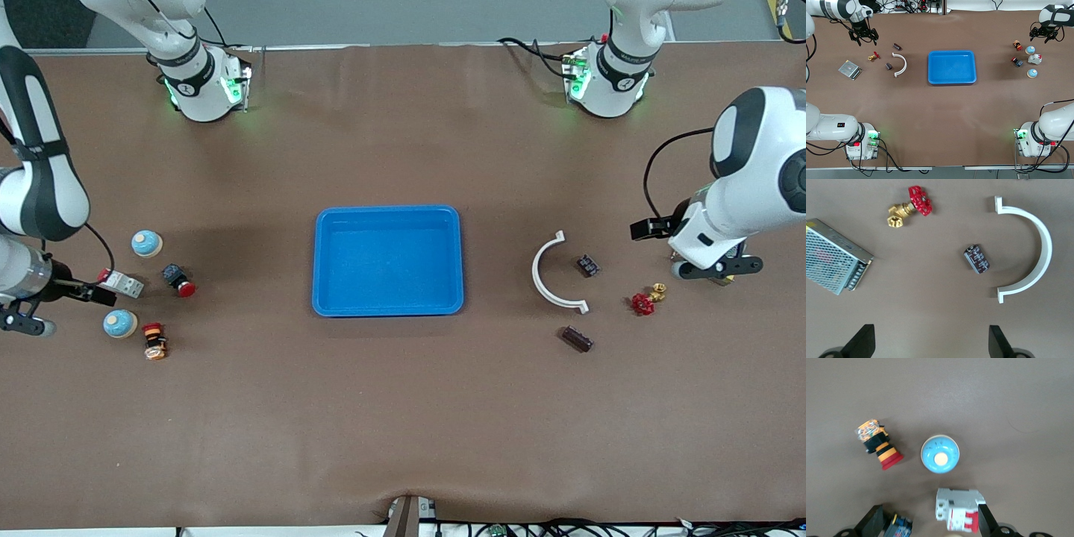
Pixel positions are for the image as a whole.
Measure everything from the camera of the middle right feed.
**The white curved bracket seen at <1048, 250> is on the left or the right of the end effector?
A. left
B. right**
B.

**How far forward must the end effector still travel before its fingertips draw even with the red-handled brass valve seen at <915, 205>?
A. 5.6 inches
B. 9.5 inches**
A.

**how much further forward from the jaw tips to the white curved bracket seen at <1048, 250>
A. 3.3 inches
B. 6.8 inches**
B.

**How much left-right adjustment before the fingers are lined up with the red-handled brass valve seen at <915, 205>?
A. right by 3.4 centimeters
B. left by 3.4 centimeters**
B.

